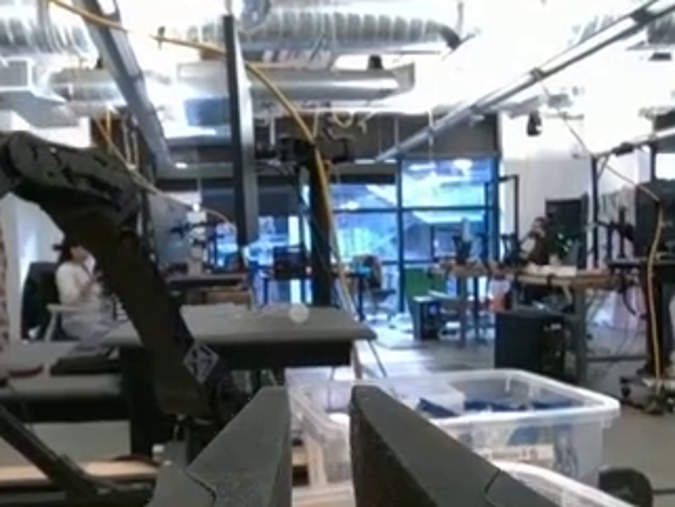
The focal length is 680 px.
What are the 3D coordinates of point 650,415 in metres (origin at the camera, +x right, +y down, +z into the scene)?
(1.823, 0.958, 4.156)

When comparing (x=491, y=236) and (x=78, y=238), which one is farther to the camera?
(x=491, y=236)

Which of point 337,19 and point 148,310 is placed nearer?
point 148,310

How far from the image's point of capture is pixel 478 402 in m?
0.707

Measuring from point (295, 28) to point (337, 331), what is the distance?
373.2cm

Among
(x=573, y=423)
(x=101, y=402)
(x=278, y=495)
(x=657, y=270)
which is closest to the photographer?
(x=278, y=495)

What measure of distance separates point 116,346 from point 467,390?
2.001 ft

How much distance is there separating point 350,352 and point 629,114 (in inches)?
211.58

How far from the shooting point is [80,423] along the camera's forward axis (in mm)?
1076

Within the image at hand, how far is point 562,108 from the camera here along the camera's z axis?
5.793 metres

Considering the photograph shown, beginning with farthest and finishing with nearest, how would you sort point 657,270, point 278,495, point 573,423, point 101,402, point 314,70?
point 314,70, point 657,270, point 101,402, point 573,423, point 278,495

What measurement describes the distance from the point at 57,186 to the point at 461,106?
5367 millimetres

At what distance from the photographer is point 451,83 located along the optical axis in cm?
566.5

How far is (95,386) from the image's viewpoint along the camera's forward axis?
1089mm

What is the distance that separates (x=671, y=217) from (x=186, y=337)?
4205mm

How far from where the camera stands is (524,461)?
0.557 meters

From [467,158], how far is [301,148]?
14.739ft

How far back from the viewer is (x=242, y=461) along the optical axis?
75 mm

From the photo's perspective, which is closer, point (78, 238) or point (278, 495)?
point (278, 495)

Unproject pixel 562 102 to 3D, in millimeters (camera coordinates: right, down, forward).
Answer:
(1787, -1208, 5789)

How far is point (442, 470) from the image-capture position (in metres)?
0.075

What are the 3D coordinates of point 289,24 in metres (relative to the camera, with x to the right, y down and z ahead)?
(-0.326, -1.473, 4.476)

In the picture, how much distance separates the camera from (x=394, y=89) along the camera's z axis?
218.92 inches
